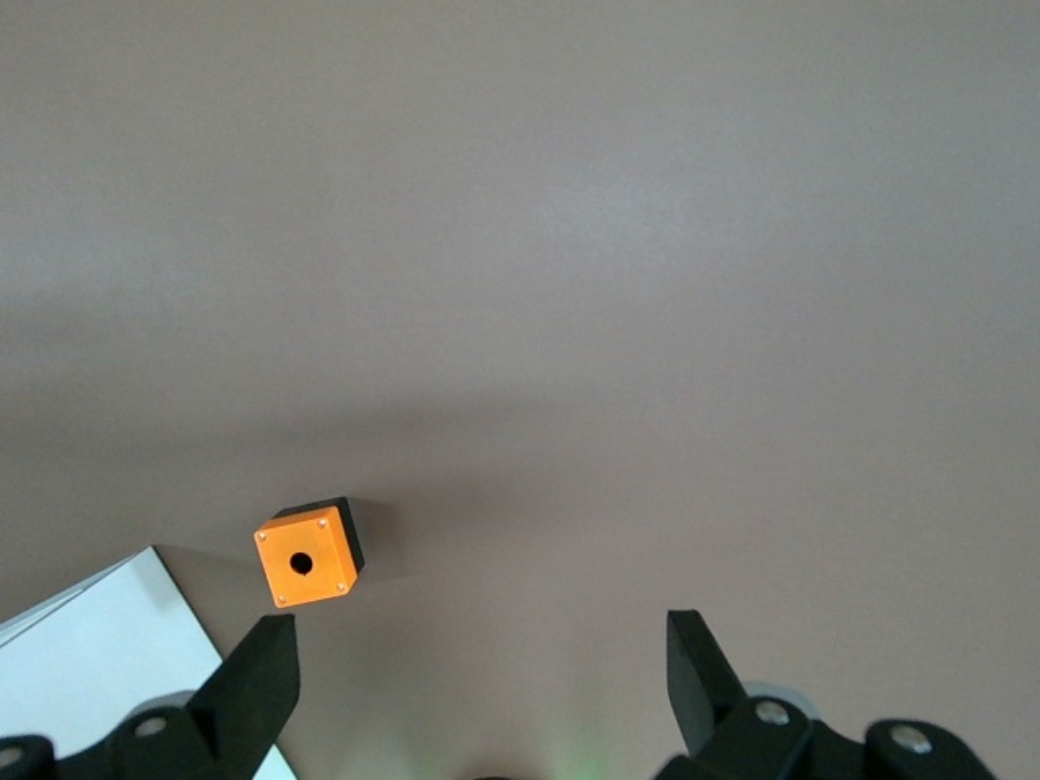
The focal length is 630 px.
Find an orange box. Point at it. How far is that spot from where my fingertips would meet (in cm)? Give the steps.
Where the fingertips would meet: pixel (482, 621), depth ~ 16.4 cm
Orange box: pixel (309, 545), depth ~ 58.2 cm
Ahead = object depth - fingertip depth = 58.2 - 16.4 = 41.8 cm
Right of the fingertips ~ -18.8 cm
Down from the fingertips ~ 8.2 cm
Distance = sqrt(ahead**2 + right**2 + down**2) = sqrt(41.8**2 + (-18.8)**2 + 8.2**2) = 46.6 cm
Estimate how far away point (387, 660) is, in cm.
66.9
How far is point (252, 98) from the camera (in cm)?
57.8
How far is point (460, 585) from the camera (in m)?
0.653
